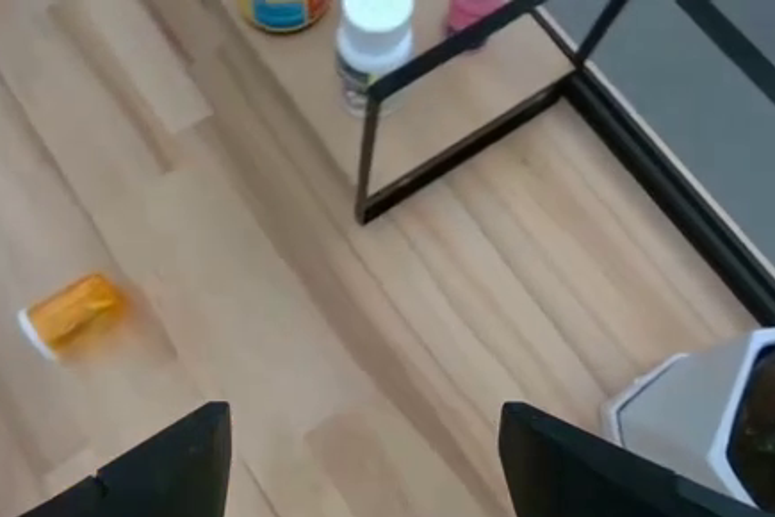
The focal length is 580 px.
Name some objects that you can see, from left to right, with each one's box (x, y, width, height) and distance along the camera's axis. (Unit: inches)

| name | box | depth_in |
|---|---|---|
| orange pill bottle | [18, 275, 110, 85] | 16.7 |
| white pill bottle | [337, 0, 76, 116] | 14.0 |

